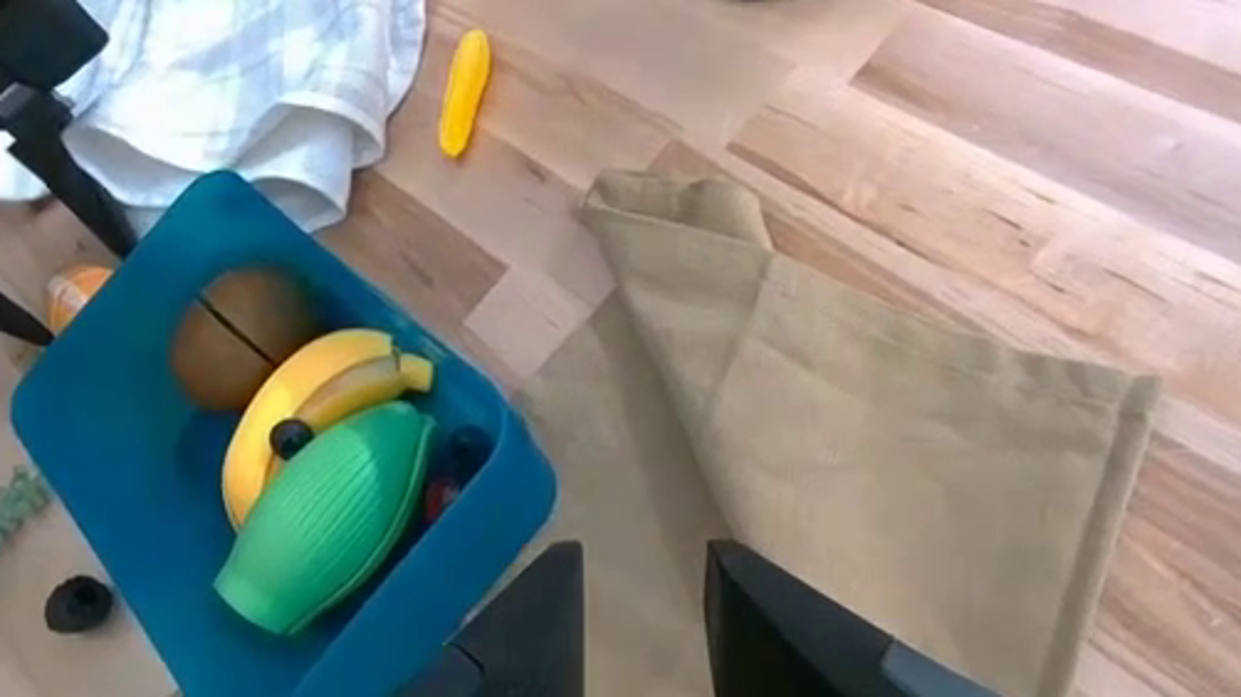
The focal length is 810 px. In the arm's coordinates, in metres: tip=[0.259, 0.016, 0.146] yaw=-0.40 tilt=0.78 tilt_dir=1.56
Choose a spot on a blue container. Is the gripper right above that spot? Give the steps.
Blue container: pixel (124, 443)
Going straight down, the gripper lands at: (791, 657)
Offset right in the image ≈ -0.253 m
Offset up in the image ≈ 0.087 m
Image right, in the arm's axes = (cos(yaw), sin(yaw)) = (cos(-0.40), sin(-0.40)) = (0.921, -0.389)
Image up, in the arm's axes = (-sin(yaw), cos(yaw)) = (0.389, 0.921)
Move = offset right × image right + offset up × image up = -0.253 × (0.921, -0.389) + 0.087 × (0.389, 0.921) = (-0.199, 0.179) m
New position = tip + move = (0.259, 0.016) + (-0.199, 0.179) = (0.060, 0.195) m
Distance to move = √((-0.199)² + 0.179²) = 0.268 m
Lined up (within 0.02 m)? 0.268 ≥ 0.02, so no
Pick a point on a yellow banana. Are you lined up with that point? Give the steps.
Yellow banana: pixel (344, 374)
Going straight down, the gripper lands at: (791, 657)
Offset right in the image ≈ -0.146 m
Offset up in the image ≈ 0.101 m
Image right, in the arm's axes = (cos(yaw), sin(yaw)) = (cos(-0.40), sin(-0.40)) = (0.921, -0.389)
Image up, in the arm's axes = (-sin(yaw), cos(yaw)) = (0.389, 0.921)
Move = offset right × image right + offset up × image up = -0.146 × (0.921, -0.389) + 0.101 × (0.389, 0.921) = (-0.095, 0.150) m
New position = tip + move = (0.259, 0.016) + (-0.095, 0.150) = (0.164, 0.166) m
Distance to move = √((-0.095)² + 0.150²) = 0.178 m
Lined up (within 0.02 m)? 0.178 ≥ 0.02, so no
